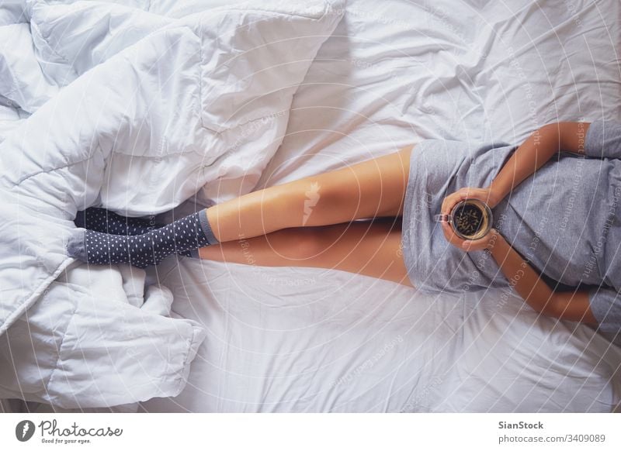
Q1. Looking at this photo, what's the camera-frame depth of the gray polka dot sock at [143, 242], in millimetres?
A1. Its depth is about 1505 millimetres.

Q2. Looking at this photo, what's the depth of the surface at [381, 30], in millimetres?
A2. Its depth is about 1623 millimetres.

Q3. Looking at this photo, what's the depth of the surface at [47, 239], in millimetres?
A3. Its depth is about 1449 millimetres.

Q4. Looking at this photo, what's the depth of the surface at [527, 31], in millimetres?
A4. Its depth is about 1576 millimetres.

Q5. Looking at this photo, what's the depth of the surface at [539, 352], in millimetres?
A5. Its depth is about 1502 millimetres.

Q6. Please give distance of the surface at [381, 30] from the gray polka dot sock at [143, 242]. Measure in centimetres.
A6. About 76.8 centimetres, straight-line.

